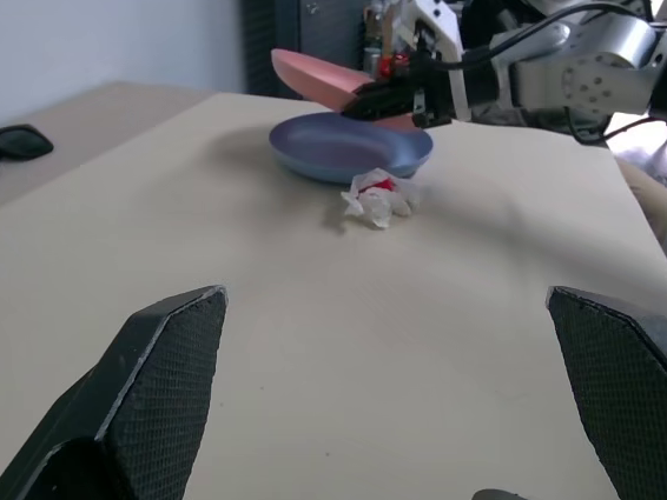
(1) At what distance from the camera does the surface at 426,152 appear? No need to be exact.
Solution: Roughly 51 cm.
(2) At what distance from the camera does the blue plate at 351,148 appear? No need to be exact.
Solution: Roughly 56 cm.
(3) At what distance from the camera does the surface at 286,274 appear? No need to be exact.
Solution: Roughly 35 cm.
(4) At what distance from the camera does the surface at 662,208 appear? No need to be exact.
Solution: Roughly 94 cm.
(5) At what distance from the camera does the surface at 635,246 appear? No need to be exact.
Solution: Roughly 40 cm.
